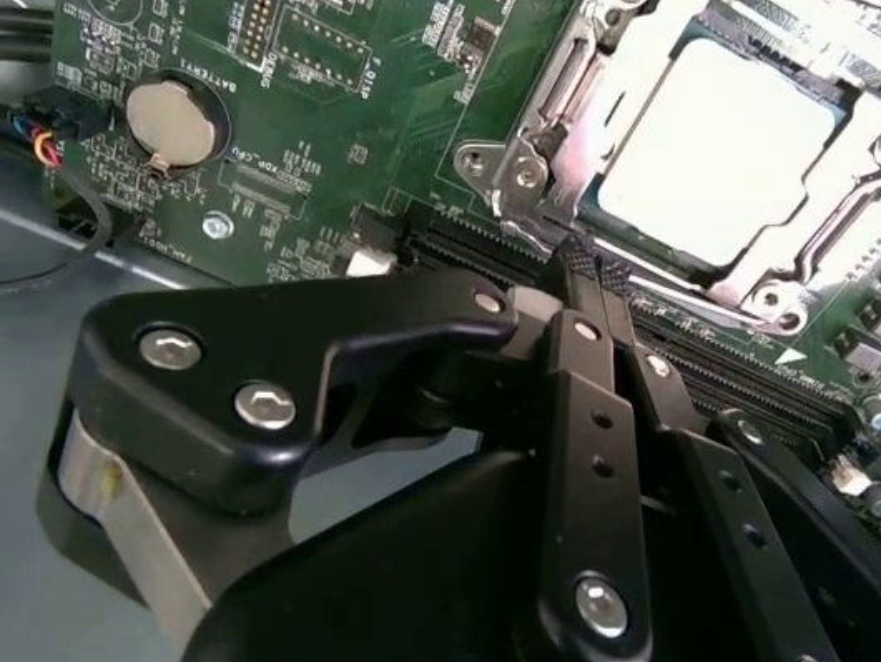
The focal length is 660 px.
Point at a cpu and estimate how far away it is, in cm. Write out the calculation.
Location: (717, 148)
Endpoints: (669, 245), (772, 68)
Size in pixels = sqrt((772 - 669)^2 + (245 - 68)^2) = 205 px
Actual size: about 4.4 cm
Distance = focal length * actual size / size in pixels = 660 * 4.4 / 205 = 14.2 cm
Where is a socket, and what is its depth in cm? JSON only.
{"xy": [572, 92], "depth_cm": 14.2}
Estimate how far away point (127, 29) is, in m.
0.145
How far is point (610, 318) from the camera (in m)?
0.134
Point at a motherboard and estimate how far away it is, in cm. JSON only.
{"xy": [316, 87], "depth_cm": 15.0}
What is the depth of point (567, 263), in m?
0.147
